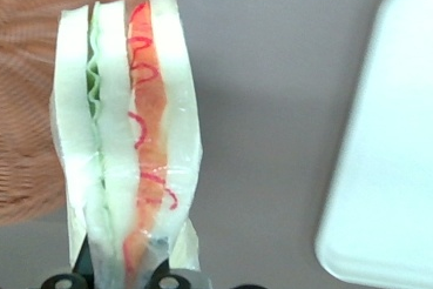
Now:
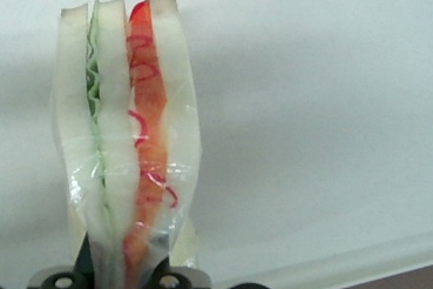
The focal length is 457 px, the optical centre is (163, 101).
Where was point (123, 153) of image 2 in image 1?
moved
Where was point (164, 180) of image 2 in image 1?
moved
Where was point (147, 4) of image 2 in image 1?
moved
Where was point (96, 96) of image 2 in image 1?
moved
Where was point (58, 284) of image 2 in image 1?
on the gripper
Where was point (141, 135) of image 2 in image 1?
moved
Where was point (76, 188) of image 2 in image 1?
moved
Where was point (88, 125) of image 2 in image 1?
moved
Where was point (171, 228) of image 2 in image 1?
moved
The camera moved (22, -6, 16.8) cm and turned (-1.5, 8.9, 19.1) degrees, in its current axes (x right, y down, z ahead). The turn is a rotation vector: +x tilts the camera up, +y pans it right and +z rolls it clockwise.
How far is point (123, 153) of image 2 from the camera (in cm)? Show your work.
Match in image 1: it moved, so can't triangulate
Estimated depth ≈ 12.8 cm
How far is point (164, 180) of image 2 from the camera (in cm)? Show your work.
Match in image 1: it moved, so can't triangulate
Estimated depth ≈ 12.7 cm
